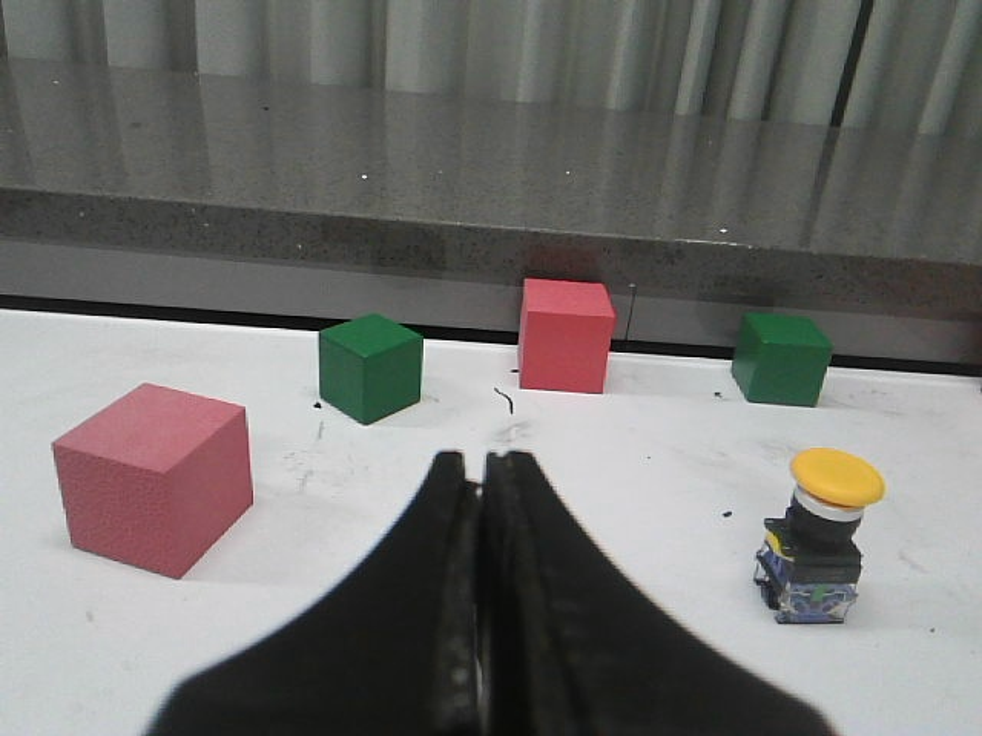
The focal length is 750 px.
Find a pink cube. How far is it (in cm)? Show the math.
Location: (155, 476)
Edges: (54, 453), (250, 502)
Span in pixels = sqrt((250 - 54)**2 + (502 - 453)**2) = 202 px
Physical span ~ 9.3 cm
Distance from the camera = focal length * physical span / span in pixels = 750 * 9.3 / 202 = 34.5 cm
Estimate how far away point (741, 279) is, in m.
0.561
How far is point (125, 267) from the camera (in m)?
0.574
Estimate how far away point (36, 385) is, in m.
0.483
